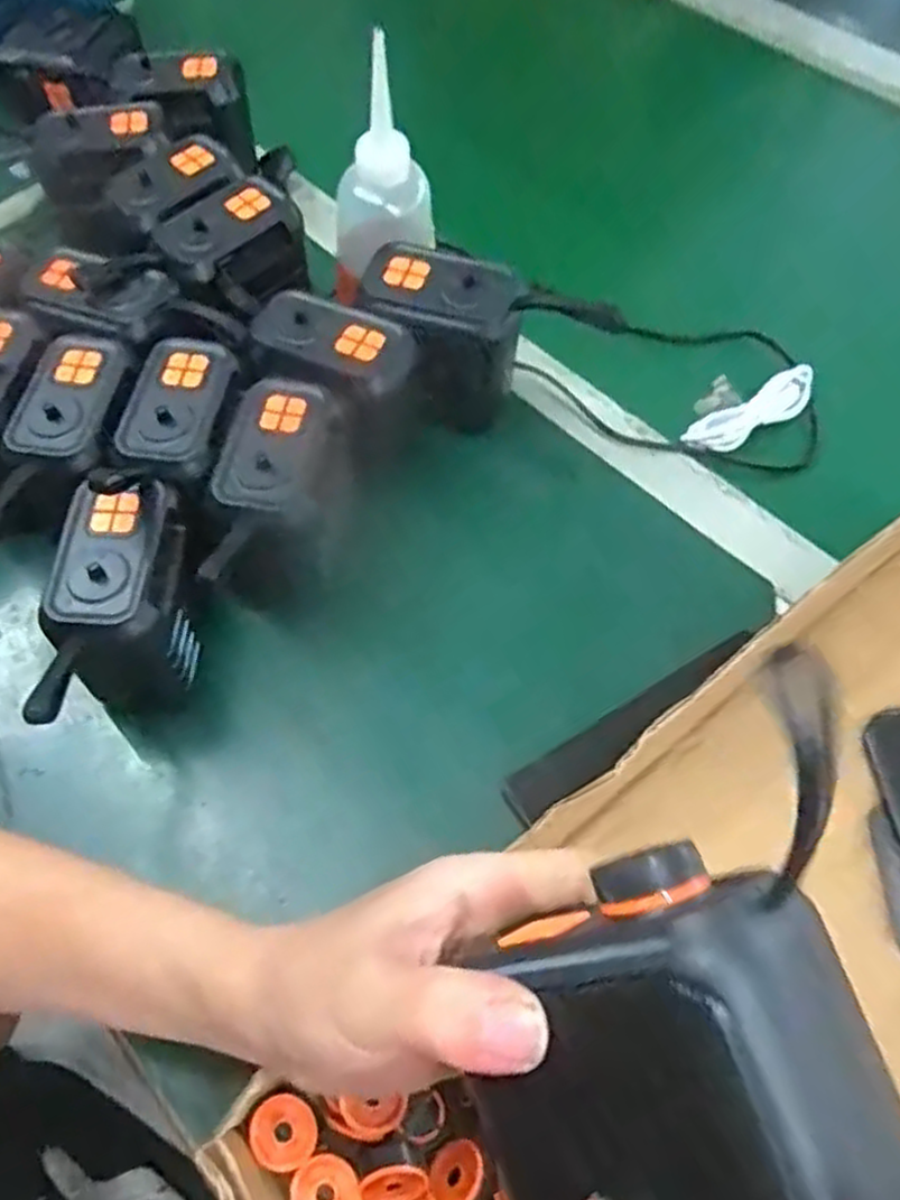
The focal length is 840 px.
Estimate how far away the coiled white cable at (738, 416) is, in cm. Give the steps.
Edges: (682, 444), (813, 370)
Physical size ≈ 9.2 cm
Apparent size = √((813 − 682)² + (444 − 370)²) = 150 px
Depth = focal length × physical size / apparent size = 840 × 9.2 / 150 = 51.5 cm
